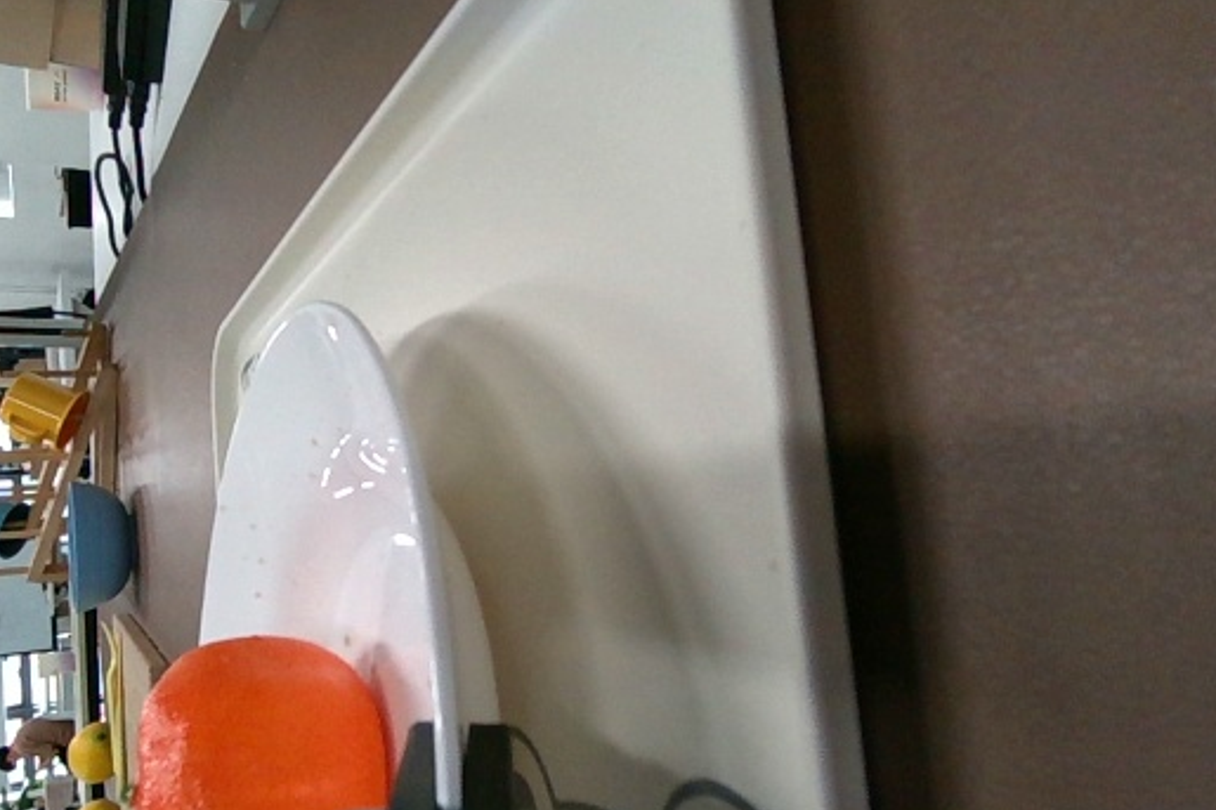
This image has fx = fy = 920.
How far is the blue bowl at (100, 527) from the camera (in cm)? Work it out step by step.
Physical size ≈ 11.4 cm
Edge pixels: (102, 490), (102, 603)
Size in the image = 603 - 490 = 113 px
Depth = focal length · physical size / size in the image = 920 · 11.4 / 113 = 92.8 cm
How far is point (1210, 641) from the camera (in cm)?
8.5
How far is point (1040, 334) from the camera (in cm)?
9.9
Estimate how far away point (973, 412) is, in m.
0.11
